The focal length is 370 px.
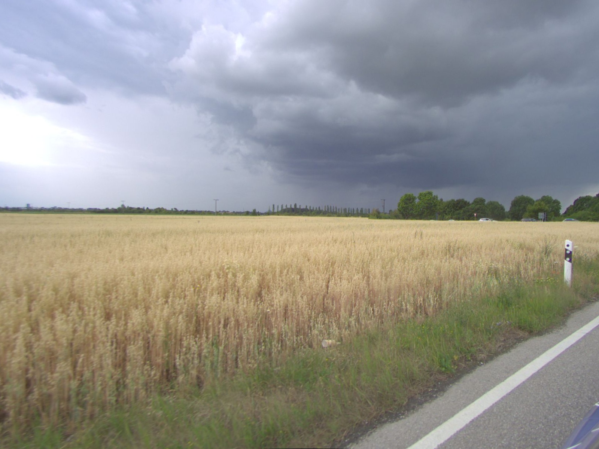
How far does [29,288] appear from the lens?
3.84 meters

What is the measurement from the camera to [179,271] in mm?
4874

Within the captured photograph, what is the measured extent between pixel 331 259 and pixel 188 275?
7.79 feet

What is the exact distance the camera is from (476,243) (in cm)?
1008

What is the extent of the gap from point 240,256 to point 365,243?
13.3 feet

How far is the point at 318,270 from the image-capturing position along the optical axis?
5970 mm

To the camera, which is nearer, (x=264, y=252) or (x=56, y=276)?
(x=56, y=276)

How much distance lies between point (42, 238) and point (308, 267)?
20.2 feet

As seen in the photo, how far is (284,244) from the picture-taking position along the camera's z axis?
8058 mm

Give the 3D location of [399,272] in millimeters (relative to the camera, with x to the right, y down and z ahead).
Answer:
(1743, 811, 6446)

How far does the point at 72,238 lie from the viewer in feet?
26.5

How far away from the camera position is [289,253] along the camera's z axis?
20.3ft

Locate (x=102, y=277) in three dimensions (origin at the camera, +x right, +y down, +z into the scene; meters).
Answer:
(-2.09, 0.54, 4.00)

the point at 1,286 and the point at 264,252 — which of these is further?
the point at 264,252

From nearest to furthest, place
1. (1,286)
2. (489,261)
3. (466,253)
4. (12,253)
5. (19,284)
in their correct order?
(1,286) < (19,284) < (12,253) < (489,261) < (466,253)

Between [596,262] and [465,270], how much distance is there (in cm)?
680

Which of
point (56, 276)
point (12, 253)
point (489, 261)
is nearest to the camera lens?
point (56, 276)

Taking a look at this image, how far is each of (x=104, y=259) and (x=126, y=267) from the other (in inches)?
38.7

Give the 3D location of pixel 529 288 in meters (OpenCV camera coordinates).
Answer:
(4.50, 1.21, 7.18)

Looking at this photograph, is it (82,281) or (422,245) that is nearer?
(82,281)

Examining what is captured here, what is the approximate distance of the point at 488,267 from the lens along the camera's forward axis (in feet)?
26.0

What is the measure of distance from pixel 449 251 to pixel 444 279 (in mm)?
2079

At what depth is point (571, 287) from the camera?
7328 millimetres
